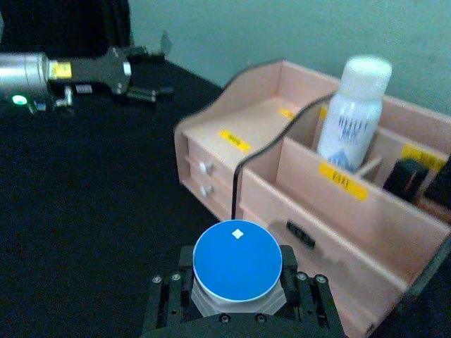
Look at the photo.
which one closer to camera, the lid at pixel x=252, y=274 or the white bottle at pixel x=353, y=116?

The lid.

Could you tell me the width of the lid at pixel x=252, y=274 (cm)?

4.5 centimetres

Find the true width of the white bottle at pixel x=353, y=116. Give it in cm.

I'd put it at 4.2 centimetres.

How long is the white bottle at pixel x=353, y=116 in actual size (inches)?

I'd put the white bottle at pixel x=353, y=116 at 3.8 inches.

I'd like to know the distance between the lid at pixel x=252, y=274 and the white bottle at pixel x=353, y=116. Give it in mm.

About 165 millimetres.

